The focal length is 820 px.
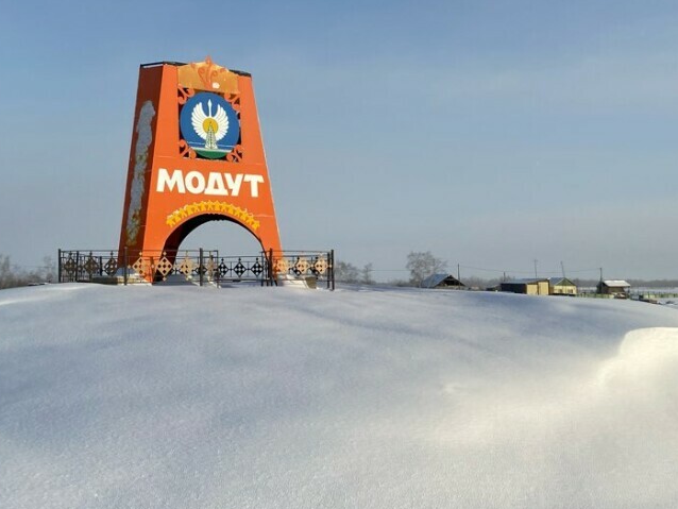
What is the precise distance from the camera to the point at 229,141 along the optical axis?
22.1 meters

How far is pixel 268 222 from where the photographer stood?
74.2ft

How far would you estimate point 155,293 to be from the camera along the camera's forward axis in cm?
1625

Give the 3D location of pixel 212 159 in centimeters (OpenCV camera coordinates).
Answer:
(-344, -256, 2182)

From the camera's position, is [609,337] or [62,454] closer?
[62,454]

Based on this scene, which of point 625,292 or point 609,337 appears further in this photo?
point 625,292

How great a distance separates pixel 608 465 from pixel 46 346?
7419 mm

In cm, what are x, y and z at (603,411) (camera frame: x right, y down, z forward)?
(328, 194, 1055)

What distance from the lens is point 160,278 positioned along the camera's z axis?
2068 centimetres

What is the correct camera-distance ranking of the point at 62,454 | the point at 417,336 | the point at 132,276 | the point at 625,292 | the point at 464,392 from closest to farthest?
the point at 62,454 < the point at 464,392 < the point at 417,336 < the point at 132,276 < the point at 625,292

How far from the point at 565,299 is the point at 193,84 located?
11.1 meters

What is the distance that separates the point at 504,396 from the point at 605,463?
1.52 meters

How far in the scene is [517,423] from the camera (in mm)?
9853

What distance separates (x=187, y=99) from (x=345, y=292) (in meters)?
7.31

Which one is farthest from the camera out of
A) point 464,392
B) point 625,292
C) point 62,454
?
point 625,292

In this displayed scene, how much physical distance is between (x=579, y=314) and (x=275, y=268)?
30.9 feet

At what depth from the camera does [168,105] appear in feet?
69.3

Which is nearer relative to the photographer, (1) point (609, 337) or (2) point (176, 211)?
(1) point (609, 337)

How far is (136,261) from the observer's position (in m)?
20.4

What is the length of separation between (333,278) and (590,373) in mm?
10286

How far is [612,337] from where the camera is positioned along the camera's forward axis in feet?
42.1

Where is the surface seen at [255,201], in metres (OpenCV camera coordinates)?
(-2.32, -1.48, 22.49)

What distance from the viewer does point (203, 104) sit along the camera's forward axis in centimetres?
2180
